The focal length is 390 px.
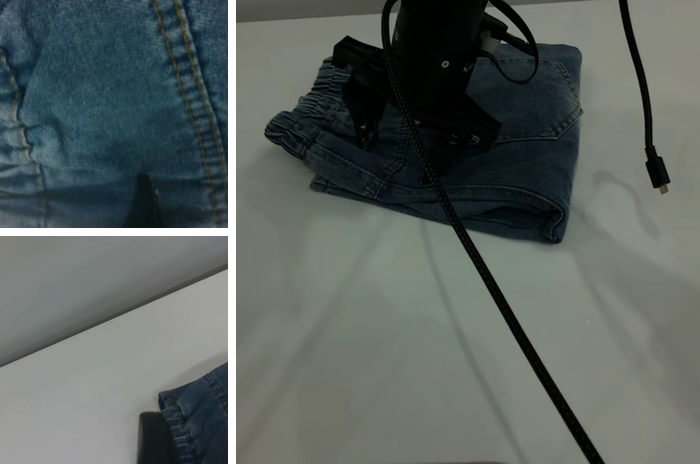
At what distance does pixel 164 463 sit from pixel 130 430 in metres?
0.379

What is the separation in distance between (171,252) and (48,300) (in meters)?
0.190

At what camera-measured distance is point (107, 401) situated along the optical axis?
0.506 meters

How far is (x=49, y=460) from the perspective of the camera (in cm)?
48.3

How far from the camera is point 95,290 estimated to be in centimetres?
57.8

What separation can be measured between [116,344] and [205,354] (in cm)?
12.0

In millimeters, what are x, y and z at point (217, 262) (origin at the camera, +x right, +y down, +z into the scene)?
(161, -138, 637)

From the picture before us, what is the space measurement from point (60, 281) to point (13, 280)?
0.067 metres

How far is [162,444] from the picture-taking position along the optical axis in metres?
0.105

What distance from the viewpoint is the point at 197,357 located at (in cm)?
50.0

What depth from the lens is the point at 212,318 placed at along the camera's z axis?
52.5 centimetres

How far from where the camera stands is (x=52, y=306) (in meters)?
0.569

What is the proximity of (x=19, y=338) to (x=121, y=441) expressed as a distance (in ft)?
0.789

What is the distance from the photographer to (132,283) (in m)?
0.597

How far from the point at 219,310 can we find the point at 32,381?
0.270m

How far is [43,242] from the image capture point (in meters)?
0.466

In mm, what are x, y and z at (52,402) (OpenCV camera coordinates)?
(-83, 71, 526)

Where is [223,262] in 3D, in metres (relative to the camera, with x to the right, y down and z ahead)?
(0.173, -0.139, 0.646)
